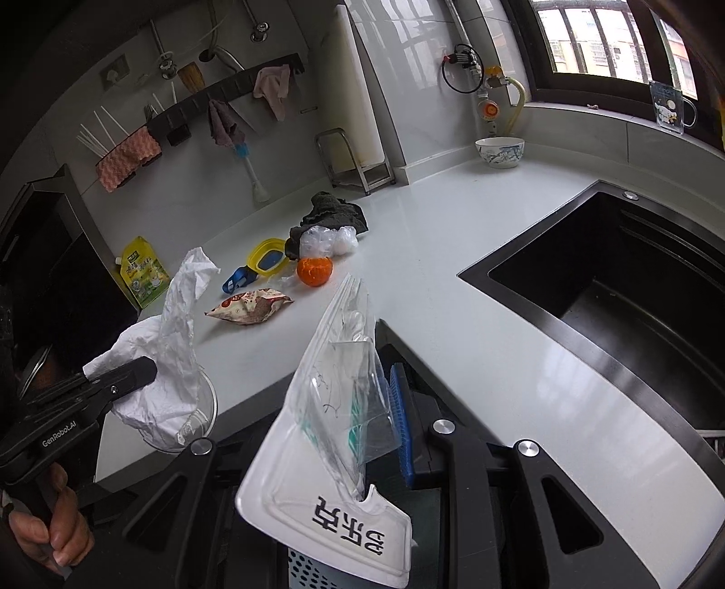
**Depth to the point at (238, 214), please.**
About 26.7 inches.

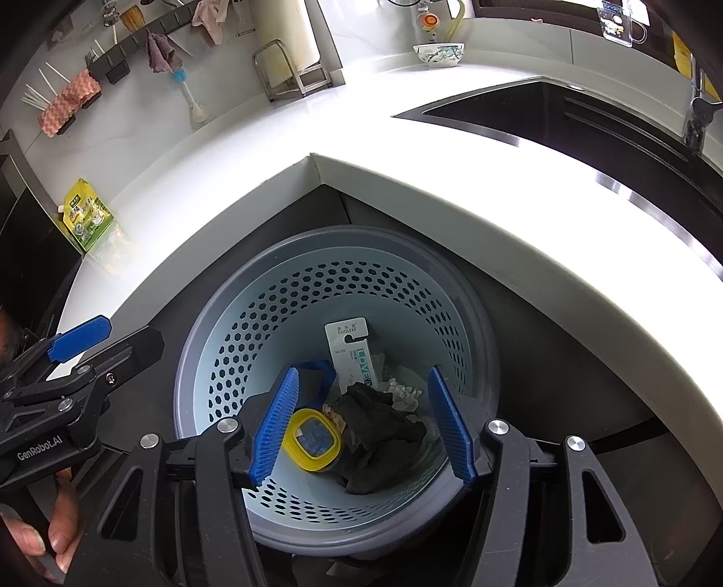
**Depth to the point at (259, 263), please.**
About 10.1 inches.

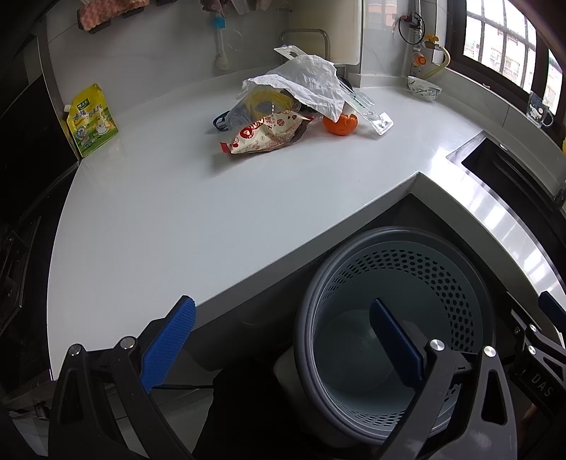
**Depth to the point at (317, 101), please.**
About 9.4 inches.

